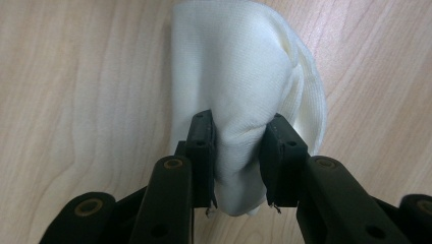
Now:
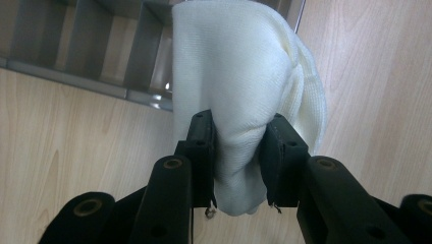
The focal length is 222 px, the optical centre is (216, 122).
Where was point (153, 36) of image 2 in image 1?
out of view
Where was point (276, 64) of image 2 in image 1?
moved
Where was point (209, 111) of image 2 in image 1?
moved
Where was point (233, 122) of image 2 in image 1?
moved
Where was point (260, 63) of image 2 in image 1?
moved
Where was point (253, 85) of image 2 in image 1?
moved
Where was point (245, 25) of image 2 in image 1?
moved
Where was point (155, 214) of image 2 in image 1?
on the gripper
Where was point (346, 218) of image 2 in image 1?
on the gripper
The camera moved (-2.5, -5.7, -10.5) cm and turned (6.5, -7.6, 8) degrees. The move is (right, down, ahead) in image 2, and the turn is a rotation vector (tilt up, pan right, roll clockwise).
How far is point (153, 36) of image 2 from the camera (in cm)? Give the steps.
Match in image 1: out of view, so can't triangulate
Depth: about 22.0 cm
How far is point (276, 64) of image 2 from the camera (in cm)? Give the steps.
Match in image 1: it moved, so can't triangulate
Depth: about 8.7 cm
